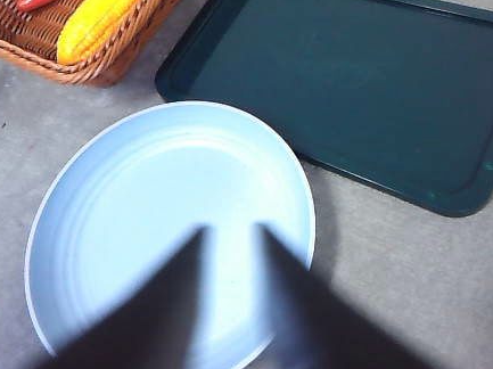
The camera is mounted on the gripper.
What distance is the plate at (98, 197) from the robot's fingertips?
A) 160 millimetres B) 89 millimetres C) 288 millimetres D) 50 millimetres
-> C)
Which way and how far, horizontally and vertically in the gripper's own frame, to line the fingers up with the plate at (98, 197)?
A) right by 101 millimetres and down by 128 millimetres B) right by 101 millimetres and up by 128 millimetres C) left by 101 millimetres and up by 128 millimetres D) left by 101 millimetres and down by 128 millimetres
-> D)
